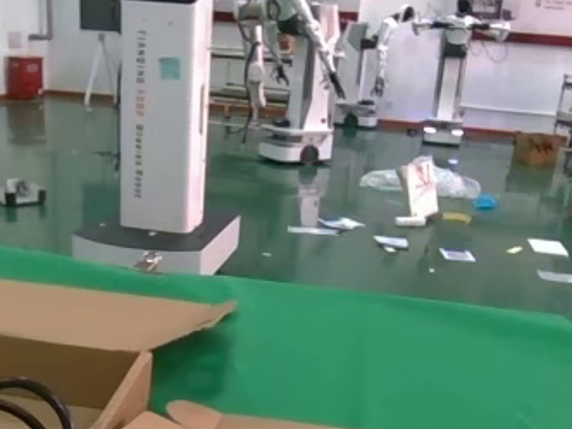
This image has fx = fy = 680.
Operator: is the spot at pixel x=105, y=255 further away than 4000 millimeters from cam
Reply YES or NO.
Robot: NO
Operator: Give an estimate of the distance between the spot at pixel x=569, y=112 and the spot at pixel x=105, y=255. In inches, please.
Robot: 224.7 inches or so.
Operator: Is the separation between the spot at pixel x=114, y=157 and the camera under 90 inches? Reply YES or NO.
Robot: NO
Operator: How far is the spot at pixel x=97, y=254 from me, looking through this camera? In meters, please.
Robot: Estimated at 2.493 meters.
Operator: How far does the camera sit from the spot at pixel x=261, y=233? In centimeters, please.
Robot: Roughly 374.8 centimeters.
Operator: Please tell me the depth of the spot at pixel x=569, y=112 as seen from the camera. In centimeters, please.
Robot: Roughly 687.3 centimeters from the viewpoint.
